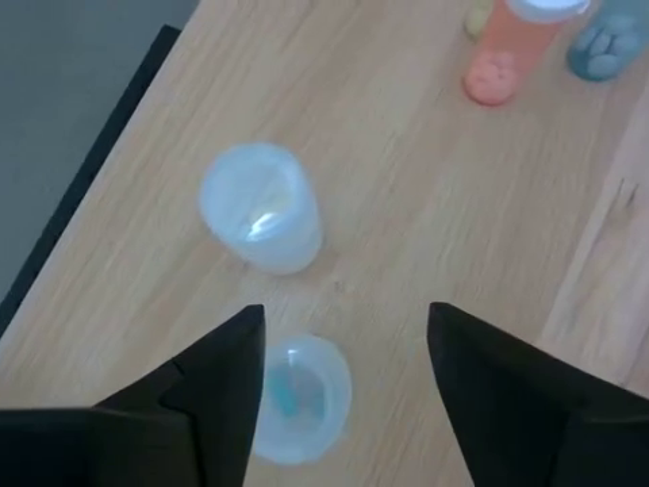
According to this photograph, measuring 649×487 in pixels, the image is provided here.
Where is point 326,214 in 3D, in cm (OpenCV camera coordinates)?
(0.1, -1.2, 18.5)

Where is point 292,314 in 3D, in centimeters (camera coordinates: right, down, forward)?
(-1.3, 2.9, 17.7)

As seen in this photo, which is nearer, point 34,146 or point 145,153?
point 145,153

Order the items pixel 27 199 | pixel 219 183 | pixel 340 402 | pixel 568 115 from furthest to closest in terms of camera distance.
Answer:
pixel 27 199 → pixel 568 115 → pixel 340 402 → pixel 219 183

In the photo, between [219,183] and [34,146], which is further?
[34,146]

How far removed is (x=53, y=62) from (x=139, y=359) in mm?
1420

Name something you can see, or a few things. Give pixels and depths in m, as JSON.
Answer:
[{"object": "pale capped bottle", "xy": [300, 401], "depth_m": 0.167}]

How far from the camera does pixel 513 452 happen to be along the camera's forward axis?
0.231ft

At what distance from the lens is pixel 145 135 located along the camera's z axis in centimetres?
19.5

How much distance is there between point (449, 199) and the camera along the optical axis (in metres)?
0.183

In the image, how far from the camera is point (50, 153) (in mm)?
1194

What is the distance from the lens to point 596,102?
0.188 m

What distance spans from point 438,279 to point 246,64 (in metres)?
0.128

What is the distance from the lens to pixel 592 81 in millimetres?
190

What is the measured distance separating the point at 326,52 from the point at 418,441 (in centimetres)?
16.9

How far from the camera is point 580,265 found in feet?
1.050

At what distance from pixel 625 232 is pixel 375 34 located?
245 mm

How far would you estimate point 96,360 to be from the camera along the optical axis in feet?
0.582
